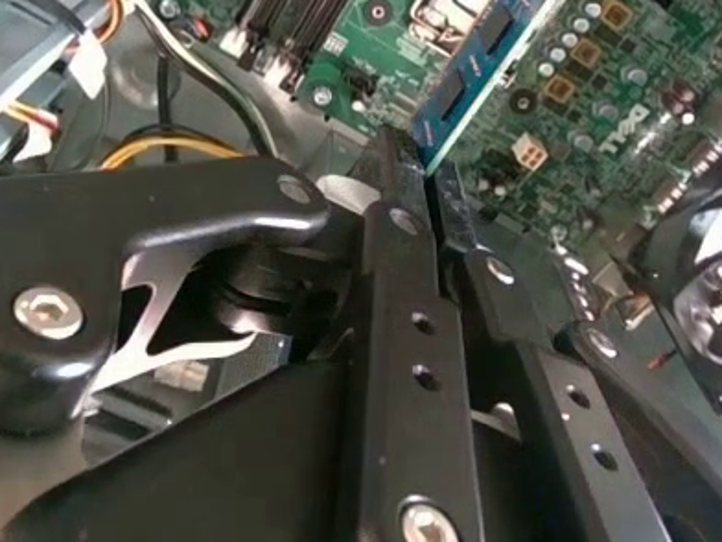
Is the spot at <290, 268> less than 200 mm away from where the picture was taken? yes
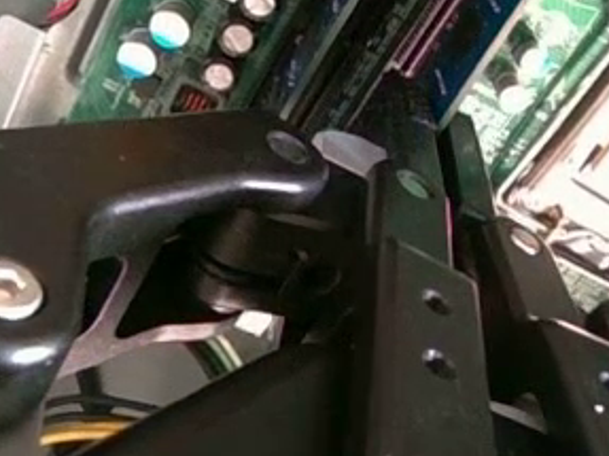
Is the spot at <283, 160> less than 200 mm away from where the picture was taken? yes
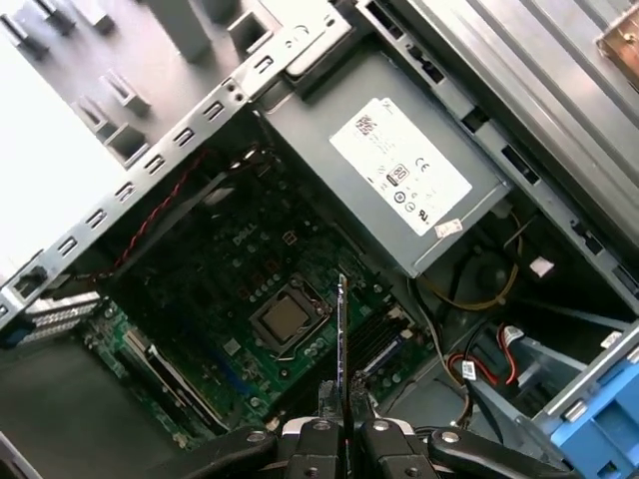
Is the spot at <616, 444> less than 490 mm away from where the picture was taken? yes
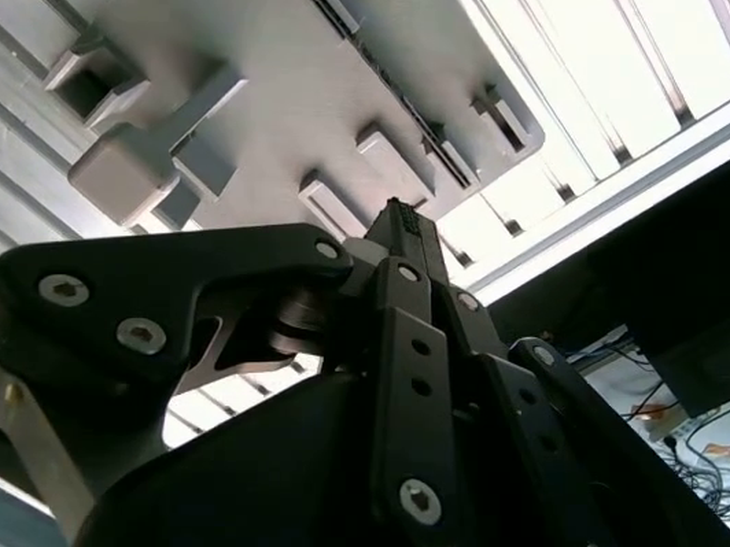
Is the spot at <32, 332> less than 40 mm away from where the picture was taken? no
